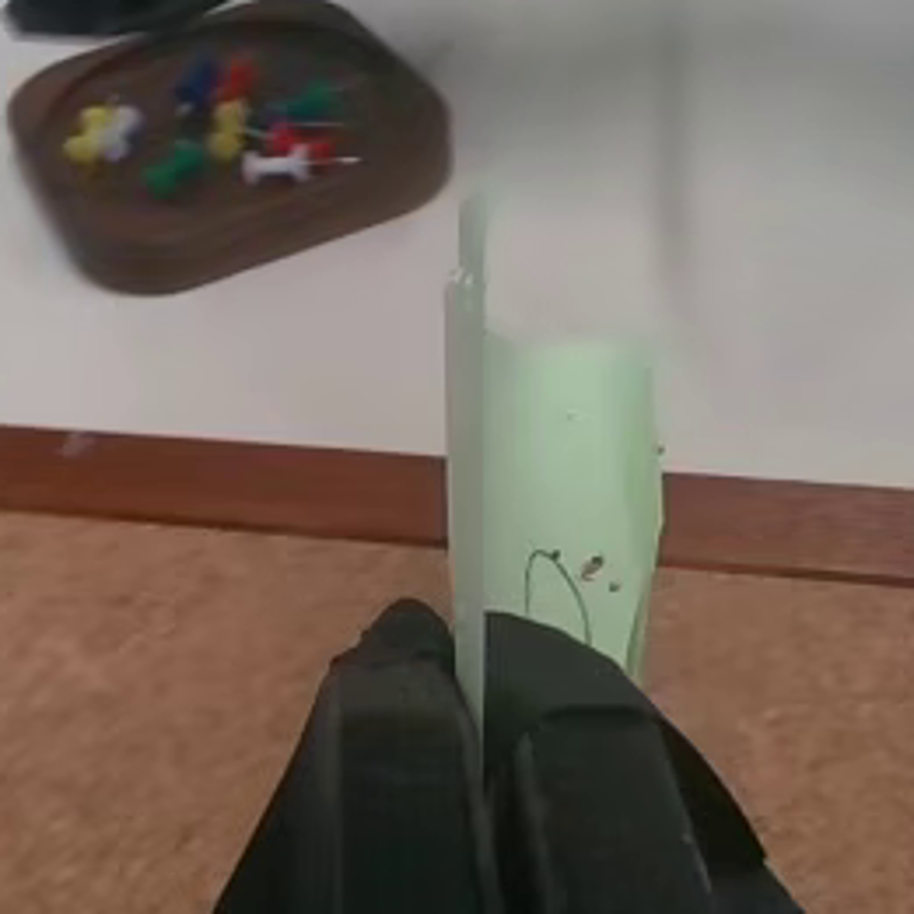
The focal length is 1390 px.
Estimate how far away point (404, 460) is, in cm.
22.5
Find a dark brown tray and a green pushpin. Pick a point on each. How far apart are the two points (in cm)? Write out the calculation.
Dark brown tray: pixel (138, 239), depth: about 27.8 cm
Green pushpin: pixel (169, 176), depth: about 29.1 cm
Offset across the image: about 1.7 cm
Depth offset = 29.1 - 27.8 = 1.3 cm
Straight-line distance = sqrt(offset across the image^2 + depth offset^2) = sqrt(1.7^2 + 1.3^2) = 2.1 cm
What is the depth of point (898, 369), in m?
0.232
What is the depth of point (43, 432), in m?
0.239
